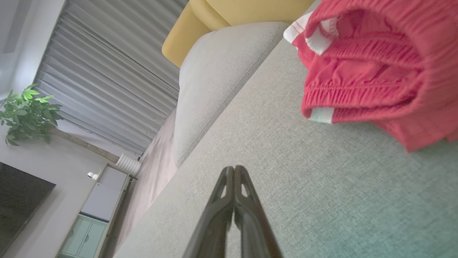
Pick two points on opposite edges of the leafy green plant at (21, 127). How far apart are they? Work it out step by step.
Actual span ≈ 73.8 cm
Edge pixels: (12, 145), (40, 97)
Span in pixels = √((40 − 12)² + (145 − 97)²) = 56 px
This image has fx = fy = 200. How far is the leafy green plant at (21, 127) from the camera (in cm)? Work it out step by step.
Depth = focal length × actual span / span in pixels = 200 × 73.8 / 56 = 263.6 cm
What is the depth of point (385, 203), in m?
0.110
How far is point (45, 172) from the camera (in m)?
2.504
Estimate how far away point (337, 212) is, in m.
0.127
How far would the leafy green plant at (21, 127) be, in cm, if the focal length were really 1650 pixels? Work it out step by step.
Depth = focal length × actual span / span in pixels = 1650 × 73.8 / 56 = 2174.5 cm
